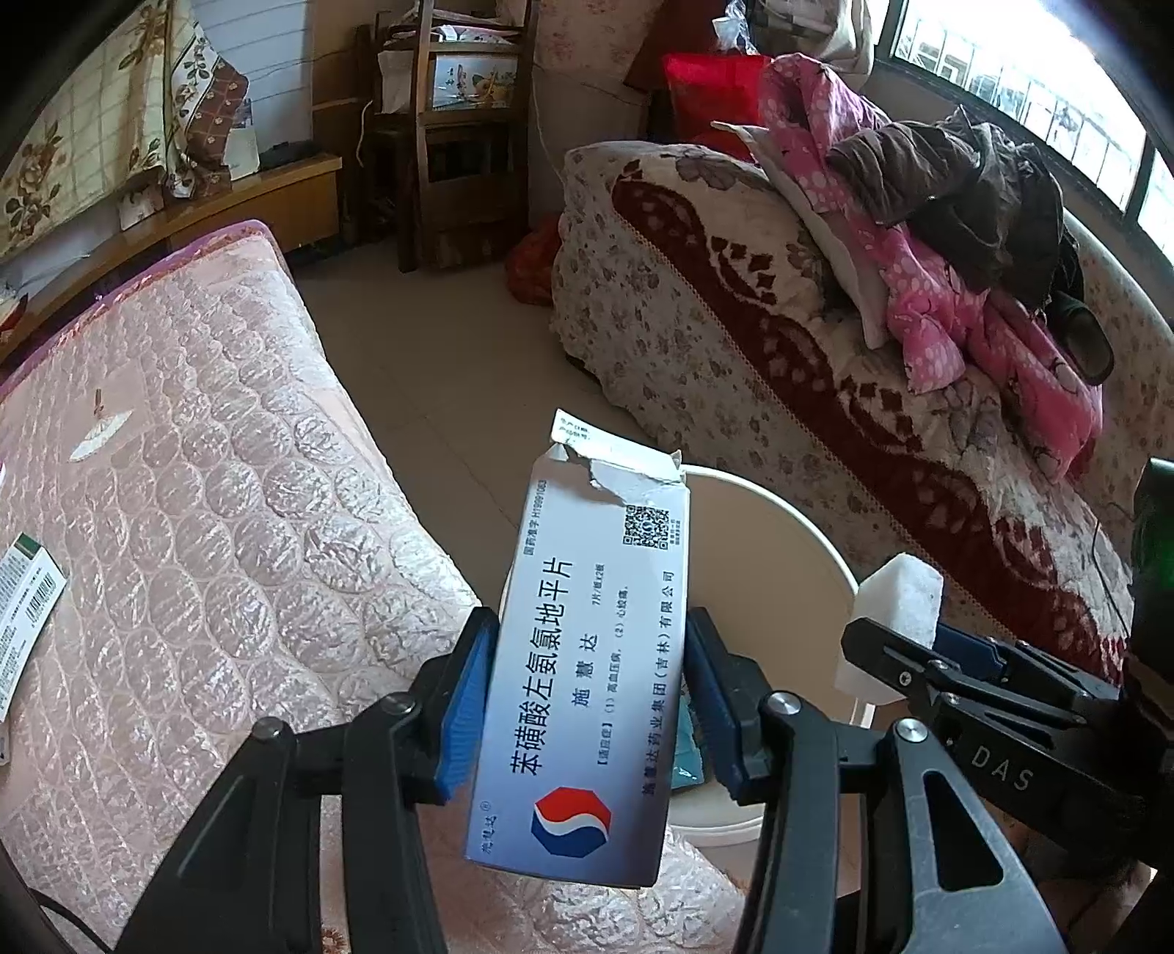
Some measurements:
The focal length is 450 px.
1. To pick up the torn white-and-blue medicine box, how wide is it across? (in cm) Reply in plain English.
It's about 4.3 cm across.
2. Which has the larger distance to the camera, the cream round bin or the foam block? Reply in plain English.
Looks like the cream round bin.
